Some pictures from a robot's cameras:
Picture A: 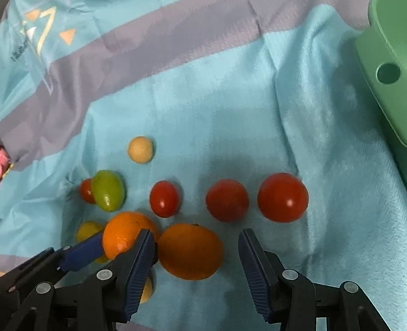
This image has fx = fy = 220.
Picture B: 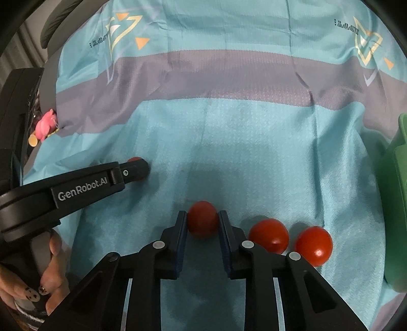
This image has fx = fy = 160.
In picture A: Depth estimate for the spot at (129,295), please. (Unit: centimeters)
6.8 centimetres
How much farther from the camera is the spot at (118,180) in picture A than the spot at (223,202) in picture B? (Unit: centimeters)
6.2 centimetres
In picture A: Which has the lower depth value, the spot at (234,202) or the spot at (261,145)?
The spot at (234,202)
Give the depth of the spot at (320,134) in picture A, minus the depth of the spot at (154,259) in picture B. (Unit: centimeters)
6.4 centimetres
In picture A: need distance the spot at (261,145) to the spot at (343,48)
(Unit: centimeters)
11.0 centimetres
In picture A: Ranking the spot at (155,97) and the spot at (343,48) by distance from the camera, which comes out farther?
The spot at (155,97)
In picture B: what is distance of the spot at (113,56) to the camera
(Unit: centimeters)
22.7 centimetres
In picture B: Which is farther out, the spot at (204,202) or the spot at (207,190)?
The spot at (207,190)
